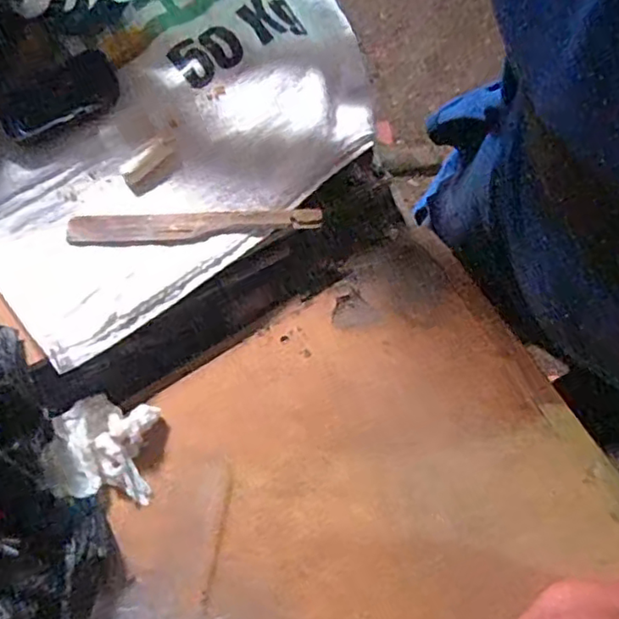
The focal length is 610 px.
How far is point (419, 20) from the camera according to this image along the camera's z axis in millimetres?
1573

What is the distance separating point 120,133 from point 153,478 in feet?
1.009

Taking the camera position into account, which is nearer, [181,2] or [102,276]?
[102,276]

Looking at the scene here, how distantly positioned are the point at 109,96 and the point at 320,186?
210mm

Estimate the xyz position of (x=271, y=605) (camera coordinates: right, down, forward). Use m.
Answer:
(-0.030, 0.239, 0.491)

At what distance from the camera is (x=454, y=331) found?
54.6 centimetres

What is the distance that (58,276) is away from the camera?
1.694 feet

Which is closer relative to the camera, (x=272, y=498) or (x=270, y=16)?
(x=272, y=498)

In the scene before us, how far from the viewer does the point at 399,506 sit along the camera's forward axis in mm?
513

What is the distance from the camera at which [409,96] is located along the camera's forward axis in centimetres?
154.8

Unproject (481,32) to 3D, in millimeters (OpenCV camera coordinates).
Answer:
(432, -697, 1530)

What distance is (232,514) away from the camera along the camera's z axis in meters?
0.507

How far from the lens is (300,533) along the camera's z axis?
50.5cm

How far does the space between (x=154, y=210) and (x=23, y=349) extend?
16.2 cm

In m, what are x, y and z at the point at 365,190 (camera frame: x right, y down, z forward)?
(0.052, -0.111, 0.566)

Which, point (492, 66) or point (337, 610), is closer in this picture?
point (337, 610)

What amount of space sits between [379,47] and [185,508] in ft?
4.552

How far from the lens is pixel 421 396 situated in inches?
20.99

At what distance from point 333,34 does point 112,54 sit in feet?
0.744

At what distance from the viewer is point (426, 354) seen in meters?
0.540

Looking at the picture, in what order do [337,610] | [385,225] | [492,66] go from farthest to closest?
[492,66], [385,225], [337,610]

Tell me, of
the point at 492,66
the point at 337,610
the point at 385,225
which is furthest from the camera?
the point at 492,66

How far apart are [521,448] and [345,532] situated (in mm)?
167
